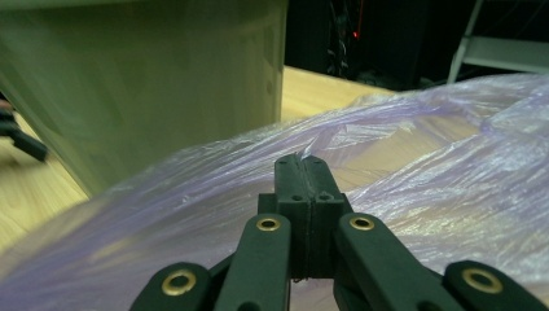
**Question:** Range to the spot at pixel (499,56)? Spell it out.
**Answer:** One hundred fifty-two centimetres.

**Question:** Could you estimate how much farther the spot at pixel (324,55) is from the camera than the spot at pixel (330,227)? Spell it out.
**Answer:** One hundred fifty-four centimetres.

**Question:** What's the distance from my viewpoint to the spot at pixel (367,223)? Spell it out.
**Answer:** Seven centimetres.

